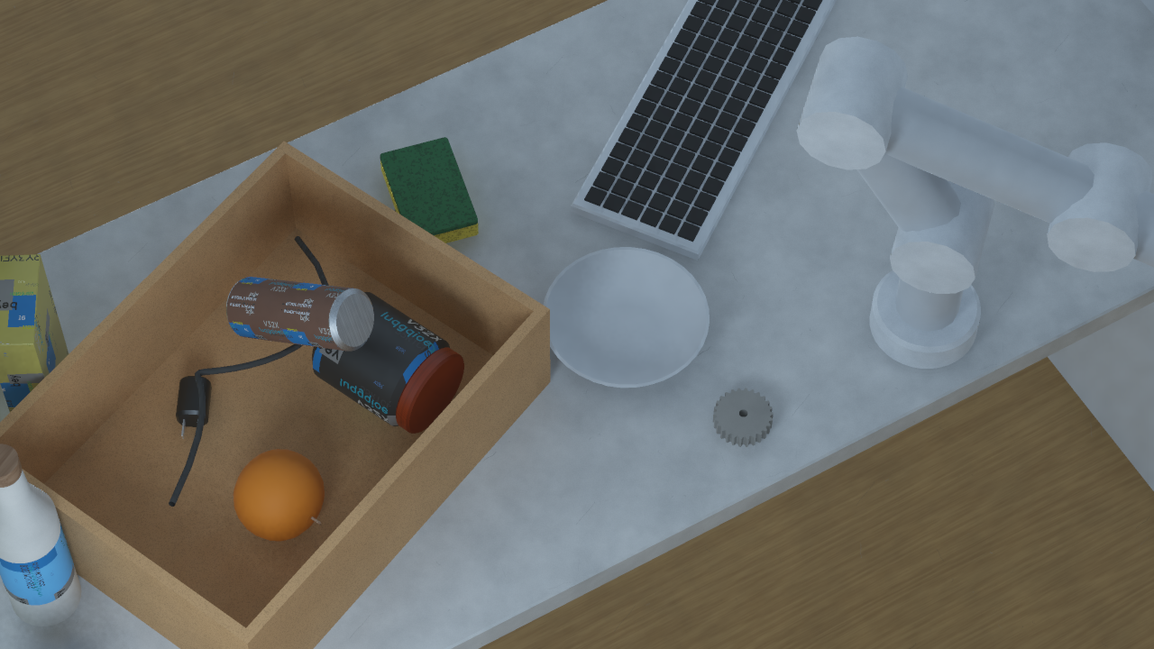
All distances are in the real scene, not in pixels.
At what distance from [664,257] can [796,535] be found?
0.711 meters

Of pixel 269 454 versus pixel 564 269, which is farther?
pixel 564 269

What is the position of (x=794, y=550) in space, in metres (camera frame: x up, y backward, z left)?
(-0.257, -3.070, -0.248)

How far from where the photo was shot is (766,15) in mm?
2637

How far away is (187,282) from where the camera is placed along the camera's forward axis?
94.05 inches

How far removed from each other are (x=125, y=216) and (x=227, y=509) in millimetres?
335

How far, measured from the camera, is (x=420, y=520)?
7.664 ft

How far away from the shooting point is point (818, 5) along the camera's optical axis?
264.4 centimetres

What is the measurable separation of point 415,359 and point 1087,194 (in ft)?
1.918

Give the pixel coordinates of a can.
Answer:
(300, 313)

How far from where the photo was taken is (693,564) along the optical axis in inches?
120.45

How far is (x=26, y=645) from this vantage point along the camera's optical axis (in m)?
2.283

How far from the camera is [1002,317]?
2.468m

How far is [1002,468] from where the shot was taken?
3.130 metres

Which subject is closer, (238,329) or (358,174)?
(238,329)

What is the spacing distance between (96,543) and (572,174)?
60.8 cm

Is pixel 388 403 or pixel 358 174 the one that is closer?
pixel 388 403

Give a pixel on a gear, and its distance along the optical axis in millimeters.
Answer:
[743,417], 2392 millimeters

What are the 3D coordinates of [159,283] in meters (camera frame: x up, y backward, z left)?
(0.036, -2.346, 0.364)
